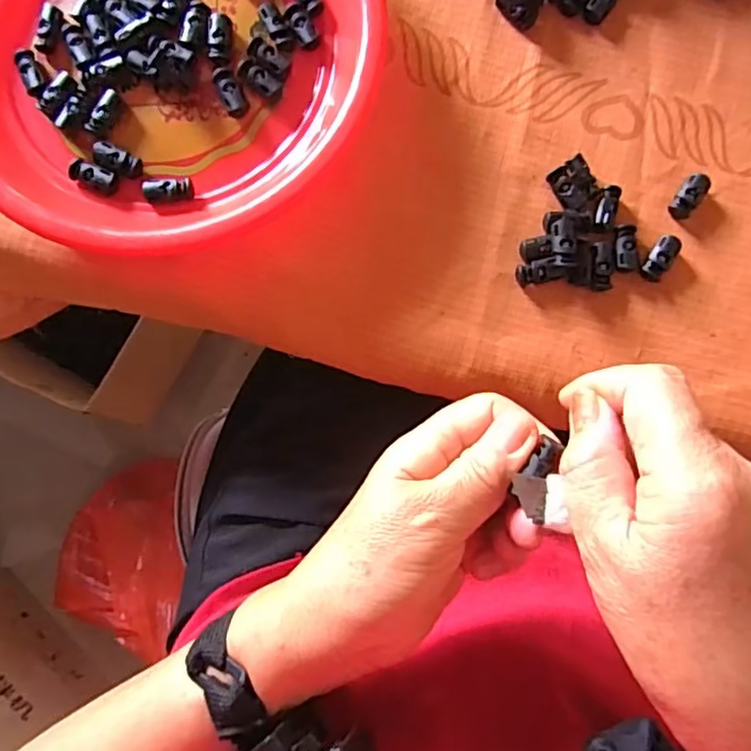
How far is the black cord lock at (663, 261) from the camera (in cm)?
35.3
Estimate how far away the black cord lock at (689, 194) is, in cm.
35.7
